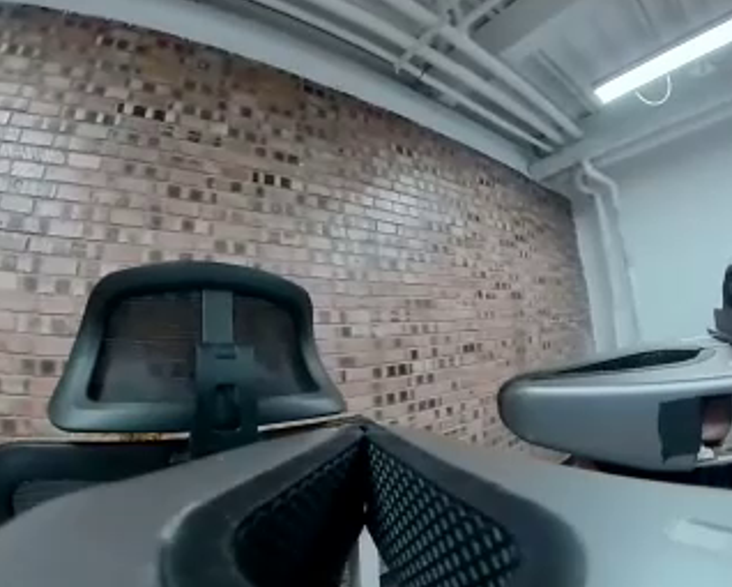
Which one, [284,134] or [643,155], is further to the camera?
[643,155]

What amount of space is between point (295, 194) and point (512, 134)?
2092 millimetres

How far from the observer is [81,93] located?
91.1 cm

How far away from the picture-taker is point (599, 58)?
77.92 inches

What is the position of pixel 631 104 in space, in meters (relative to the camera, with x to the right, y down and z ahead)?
(2.102, -1.445, 2.102)

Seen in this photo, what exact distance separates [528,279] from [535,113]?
1191mm

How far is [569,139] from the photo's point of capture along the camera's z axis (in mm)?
2461

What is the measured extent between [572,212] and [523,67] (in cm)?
162.5

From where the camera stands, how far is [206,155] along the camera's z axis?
1.178 meters

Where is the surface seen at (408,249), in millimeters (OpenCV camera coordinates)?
(213, -217, 1709)

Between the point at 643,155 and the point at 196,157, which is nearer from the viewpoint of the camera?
the point at 196,157

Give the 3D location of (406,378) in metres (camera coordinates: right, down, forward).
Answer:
(0.183, 0.391, 1.568)

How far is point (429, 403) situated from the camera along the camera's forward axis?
162.6cm

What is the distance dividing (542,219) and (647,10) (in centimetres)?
177.0

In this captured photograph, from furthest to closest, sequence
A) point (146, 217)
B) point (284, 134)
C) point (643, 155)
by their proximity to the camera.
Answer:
point (643, 155), point (284, 134), point (146, 217)

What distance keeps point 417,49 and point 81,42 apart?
1.511 m

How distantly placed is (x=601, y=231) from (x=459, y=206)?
1671 millimetres

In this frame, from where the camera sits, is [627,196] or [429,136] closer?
[429,136]

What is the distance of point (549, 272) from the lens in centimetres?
259.1

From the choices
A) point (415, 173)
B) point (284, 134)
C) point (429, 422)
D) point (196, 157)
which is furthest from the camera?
point (415, 173)

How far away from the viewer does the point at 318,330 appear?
53.21 inches

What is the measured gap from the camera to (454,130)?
83.42 inches

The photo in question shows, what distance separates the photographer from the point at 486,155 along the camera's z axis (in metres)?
2.336
